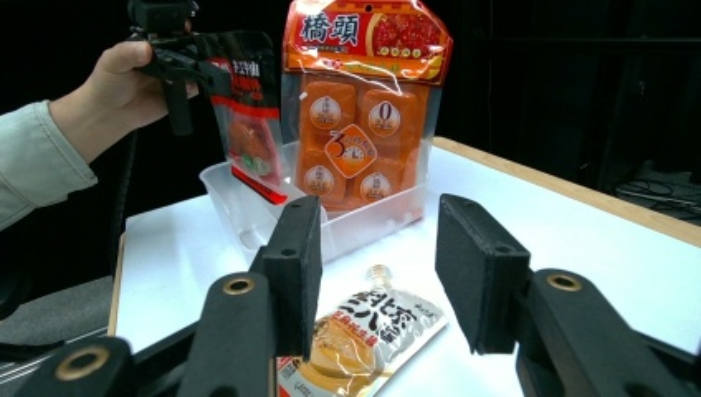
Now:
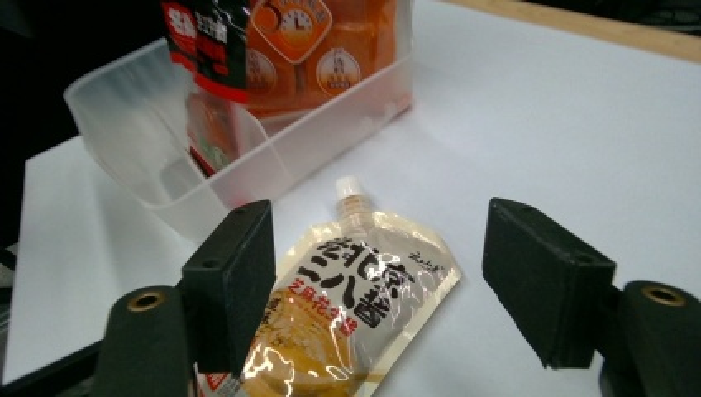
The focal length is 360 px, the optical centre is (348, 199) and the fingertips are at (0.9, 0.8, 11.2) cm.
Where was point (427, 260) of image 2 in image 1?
[426, 309]
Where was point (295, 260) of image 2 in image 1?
[337, 302]
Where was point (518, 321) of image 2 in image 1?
[456, 310]
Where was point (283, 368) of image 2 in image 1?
[326, 361]
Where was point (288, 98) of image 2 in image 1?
[338, 200]
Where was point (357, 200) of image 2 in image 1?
[382, 268]
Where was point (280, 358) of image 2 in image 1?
[324, 355]
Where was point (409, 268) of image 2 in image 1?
[414, 312]
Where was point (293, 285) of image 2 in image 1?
[335, 314]
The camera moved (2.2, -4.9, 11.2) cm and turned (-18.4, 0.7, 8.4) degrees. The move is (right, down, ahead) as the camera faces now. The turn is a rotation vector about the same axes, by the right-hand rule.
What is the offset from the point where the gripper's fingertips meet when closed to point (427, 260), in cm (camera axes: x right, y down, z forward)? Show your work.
Same point in image 1: (426, 309)
Lens distortion: small
Without the rotation = (426, 309) rotated by (18.4, -0.7, -8.4) degrees = (425, 179)
Parallax in y = 179 - 260 = -81 px
Pixels from centre = 179 - 199 = -20 px
Depth = (focal length × move down - pixels from centre × move ahead) / parallax = (360 × (-4.9) - (-20) × 11.2) / (-81) = (-1764 - (-224)) / (-81) = -1540 / (-81) = 19.0 cm
Right of the camera = (x - centre x) × depth / focal length = (427 - 348) × 19.0 / 360 = 4.2 cm
Down from the camera = (y - centre y) × depth / focal length = (260 - 199) × 19.0 / 360 = 3.2 cm
Offset = (right, down, depth) - fingertips = (4.2, 3.2, 19.0) - (0.9, 0.8, 11.2) = (3.3, 2.4, 7.8) cm
Between the fingers? no
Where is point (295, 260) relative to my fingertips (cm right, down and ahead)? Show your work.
Same point in image 1: (337, 302)
Lens distortion: small
Without the rotation = (337, 302) rotated by (18.4, -0.7, -8.4) degrees = (339, 185)
Parallax in y = 185 - 260 = -75 px
Pixels from centre = 185 - 199 = -14 px
Depth = (focal length × move down - pixels from centre × move ahead) / parallax = (360 × (-4.9) - (-14) × 11.2) / (-75) = (-1764 - (-156.8)) / (-75) = -1607.2 / (-75) = 21.4 cm
Right of the camera = (x - centre x) × depth / focal length = (295 - 348) × 21.4 / 360 = -3.2 cm
Down from the camera = (y - centre y) × depth / focal length = (260 - 199) × 21.4 / 360 = 3.6 cm
Offset = (right, down, depth) - fingertips = (-3.2, 3.6, 21.4) - (0.9, 0.8, 11.2) = (-4.1, 2.8, 10.2) cm
Between the fingers? no
